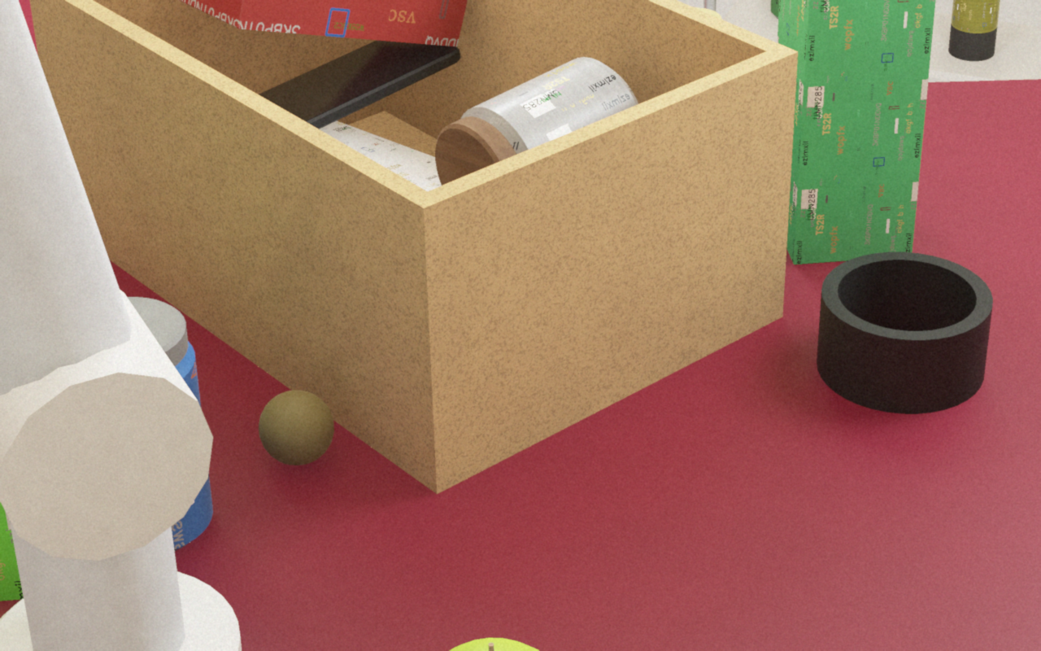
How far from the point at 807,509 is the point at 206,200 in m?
0.374

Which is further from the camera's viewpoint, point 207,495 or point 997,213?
point 997,213

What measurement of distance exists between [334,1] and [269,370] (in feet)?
0.746

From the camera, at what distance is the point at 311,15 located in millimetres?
1259

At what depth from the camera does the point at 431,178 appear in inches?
51.14

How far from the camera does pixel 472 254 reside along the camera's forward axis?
3.467 feet

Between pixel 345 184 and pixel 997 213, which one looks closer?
pixel 345 184

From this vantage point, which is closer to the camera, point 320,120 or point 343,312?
point 343,312

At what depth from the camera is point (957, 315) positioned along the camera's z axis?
3.965 feet

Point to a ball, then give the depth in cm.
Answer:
(296, 427), 111.0 cm

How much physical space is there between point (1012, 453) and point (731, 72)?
0.828 feet

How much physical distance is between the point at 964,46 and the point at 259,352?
1.775 metres

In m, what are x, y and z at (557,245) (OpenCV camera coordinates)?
(0.019, -0.041, 1.096)

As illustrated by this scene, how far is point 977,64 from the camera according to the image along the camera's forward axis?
2.783 metres

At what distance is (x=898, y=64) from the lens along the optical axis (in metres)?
1.238

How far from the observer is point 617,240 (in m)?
1.126

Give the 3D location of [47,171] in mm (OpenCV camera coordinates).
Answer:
(-179, -58, 808)

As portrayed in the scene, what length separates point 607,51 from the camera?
1270 mm
